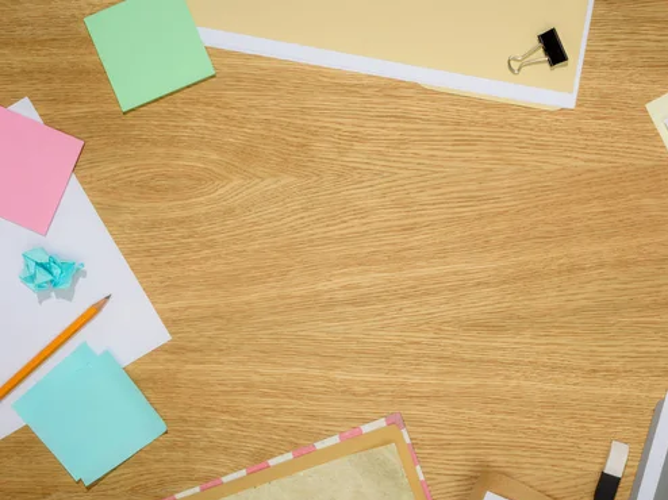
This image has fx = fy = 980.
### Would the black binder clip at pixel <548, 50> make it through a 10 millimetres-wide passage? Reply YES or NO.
NO

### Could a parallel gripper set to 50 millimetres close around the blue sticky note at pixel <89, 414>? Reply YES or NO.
NO

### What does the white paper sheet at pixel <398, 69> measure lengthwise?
286 millimetres

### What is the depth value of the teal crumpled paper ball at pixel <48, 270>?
723 millimetres

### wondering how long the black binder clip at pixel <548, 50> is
45 millimetres

